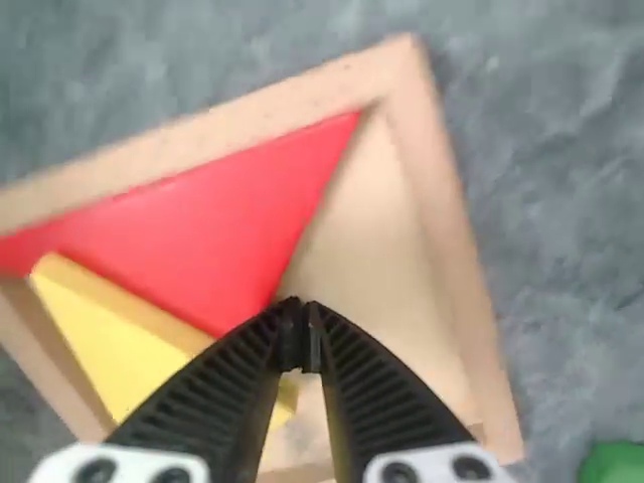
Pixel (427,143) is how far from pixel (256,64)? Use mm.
43
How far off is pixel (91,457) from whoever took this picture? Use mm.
73
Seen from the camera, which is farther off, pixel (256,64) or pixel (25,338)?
pixel (25,338)
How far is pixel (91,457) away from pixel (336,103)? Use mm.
82
